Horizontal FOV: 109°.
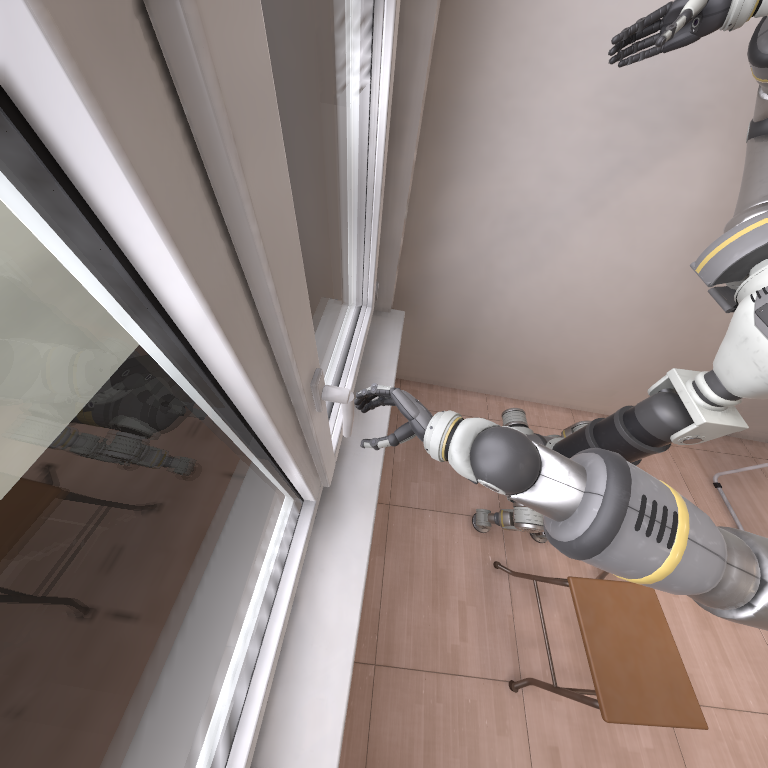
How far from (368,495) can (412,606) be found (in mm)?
871

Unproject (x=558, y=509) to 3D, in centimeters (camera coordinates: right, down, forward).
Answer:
(17.2, 12.3, 26.5)

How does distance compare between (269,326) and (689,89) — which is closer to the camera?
(269,326)

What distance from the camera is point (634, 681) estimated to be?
838mm

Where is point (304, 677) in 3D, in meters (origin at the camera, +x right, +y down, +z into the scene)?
(-0.150, 0.553, 0.509)

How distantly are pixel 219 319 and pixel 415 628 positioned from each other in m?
1.487

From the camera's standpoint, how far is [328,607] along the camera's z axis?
568 millimetres

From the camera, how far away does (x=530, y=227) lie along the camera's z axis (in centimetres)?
99.3

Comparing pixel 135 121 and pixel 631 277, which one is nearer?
pixel 135 121

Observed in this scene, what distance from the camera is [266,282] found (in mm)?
182

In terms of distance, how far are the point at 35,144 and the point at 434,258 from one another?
1184 mm

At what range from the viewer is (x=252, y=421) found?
286mm

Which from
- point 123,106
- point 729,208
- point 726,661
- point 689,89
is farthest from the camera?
point 726,661

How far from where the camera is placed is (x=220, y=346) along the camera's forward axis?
184mm

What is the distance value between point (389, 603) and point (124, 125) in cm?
153.2

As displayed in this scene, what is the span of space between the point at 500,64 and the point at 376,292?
2.142 feet

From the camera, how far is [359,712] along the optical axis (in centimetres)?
100.8

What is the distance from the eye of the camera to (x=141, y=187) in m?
0.108

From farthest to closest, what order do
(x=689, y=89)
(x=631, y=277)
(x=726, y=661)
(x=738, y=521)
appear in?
(x=738, y=521) → (x=726, y=661) → (x=631, y=277) → (x=689, y=89)

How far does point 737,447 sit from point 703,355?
43.44 inches

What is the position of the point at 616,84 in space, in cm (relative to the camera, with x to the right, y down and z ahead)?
(59.9, -77.1, 69.5)

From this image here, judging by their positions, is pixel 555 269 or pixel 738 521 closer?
pixel 555 269

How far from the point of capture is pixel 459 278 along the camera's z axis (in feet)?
3.932
